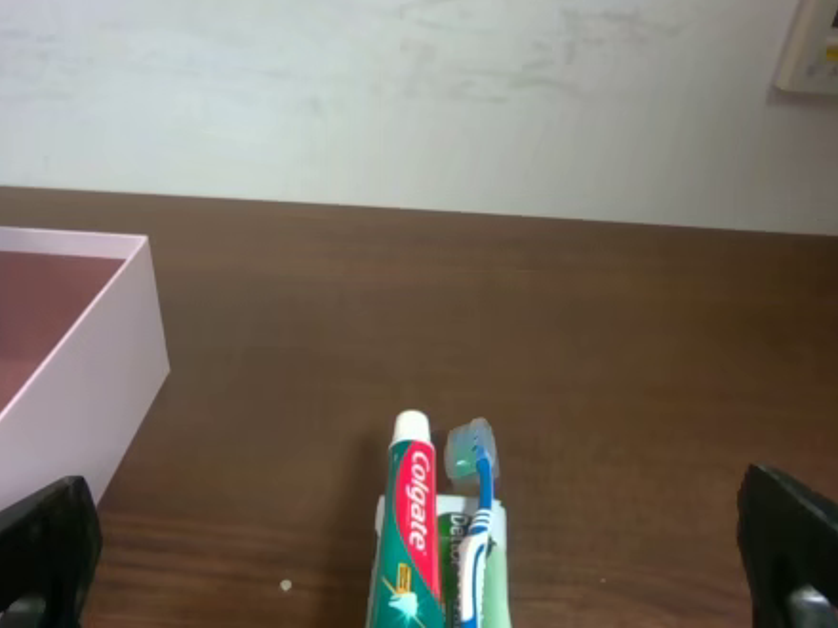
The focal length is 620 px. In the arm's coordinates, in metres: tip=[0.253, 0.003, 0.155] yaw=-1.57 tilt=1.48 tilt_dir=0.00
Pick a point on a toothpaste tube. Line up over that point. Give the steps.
Toothpaste tube: pixel (406, 583)
Where the gripper would land: below the image
Offset right in the image ≈ 0.011 m
Offset up in the image ≈ 0.071 m
Image right, in the arm's axes = (cos(yaw), sin(yaw)) = (cos(-1.57), sin(-1.57)) = (0.001, -1.000)
Image up, in the arm's axes = (-sin(yaw), cos(yaw)) = (1.000, 0.001)
Move = offset right * image right + offset up * image up = 0.011 * (0.001, -1.000) + 0.071 * (1.000, 0.001) = (0.071, -0.011) m
Target = tip + move = (0.253, 0.003) + (0.071, -0.011) = (0.324, -0.008) m
Length of the move = sqrt(0.071^2 + (-0.011)^2) = 0.072 m
Lined up before moving (within 0.02 m)? 0.072 >= 0.02, so no
